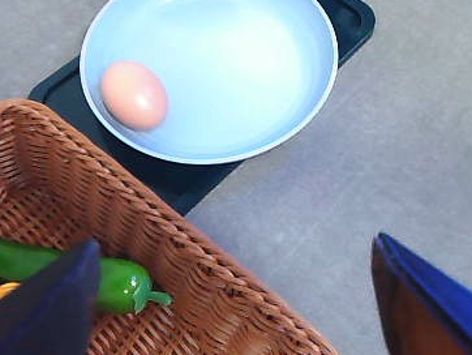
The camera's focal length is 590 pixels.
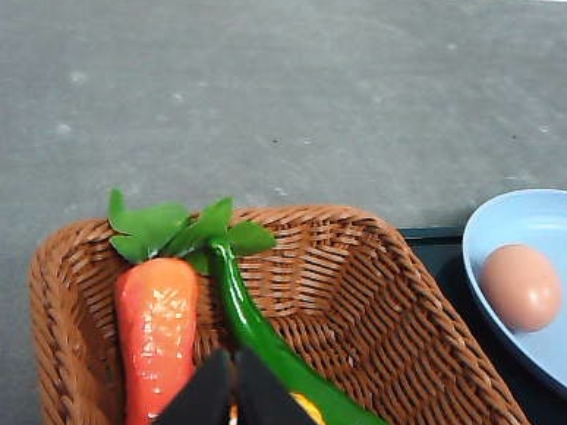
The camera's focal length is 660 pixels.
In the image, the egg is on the right.
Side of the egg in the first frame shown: left.
